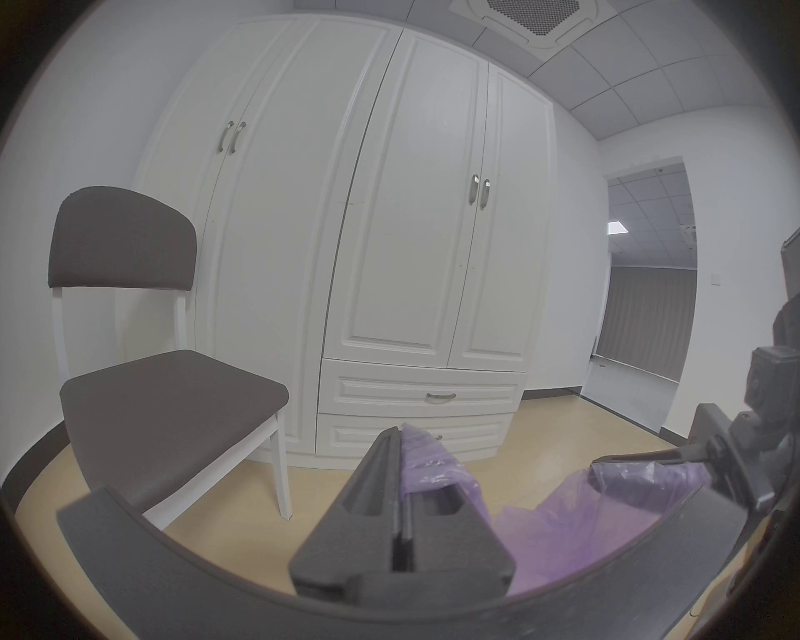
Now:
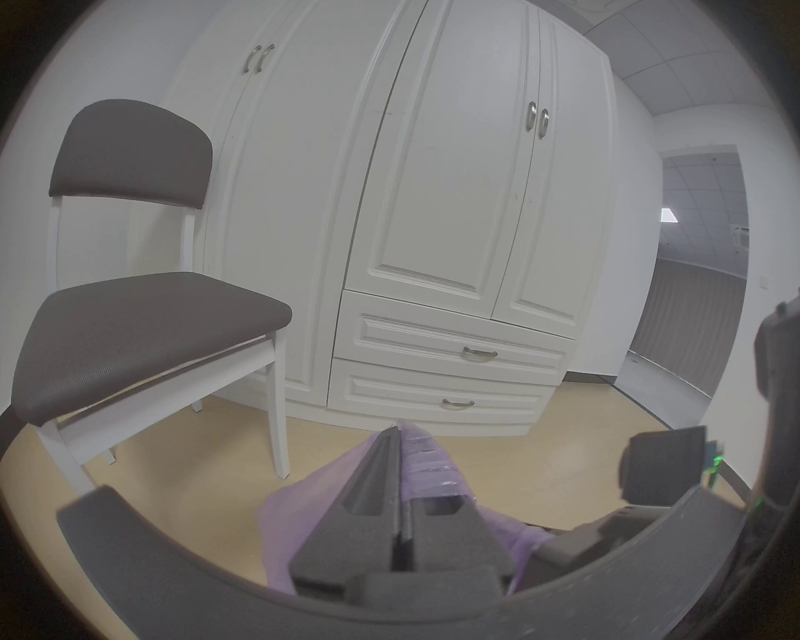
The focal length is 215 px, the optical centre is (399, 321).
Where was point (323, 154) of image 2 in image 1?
[297, 243]
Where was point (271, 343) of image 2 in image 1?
[275, 417]
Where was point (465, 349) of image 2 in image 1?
[428, 395]
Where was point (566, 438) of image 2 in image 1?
[533, 453]
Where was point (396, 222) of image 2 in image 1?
[362, 300]
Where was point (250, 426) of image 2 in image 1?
[250, 475]
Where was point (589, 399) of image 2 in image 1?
[555, 412]
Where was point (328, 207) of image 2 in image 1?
[304, 291]
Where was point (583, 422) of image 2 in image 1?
[550, 436]
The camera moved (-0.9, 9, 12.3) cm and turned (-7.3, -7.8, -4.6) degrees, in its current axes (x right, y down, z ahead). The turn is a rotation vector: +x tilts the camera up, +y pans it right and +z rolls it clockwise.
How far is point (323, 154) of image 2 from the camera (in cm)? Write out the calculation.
Same point in image 1: (297, 243)
Lens distortion: too large to triangulate
Depth by eye ≈ 40.5 cm
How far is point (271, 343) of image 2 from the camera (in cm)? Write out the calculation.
Same point in image 1: (275, 417)
Lens distortion: too large to triangulate
Depth by eye ≈ 31.9 cm
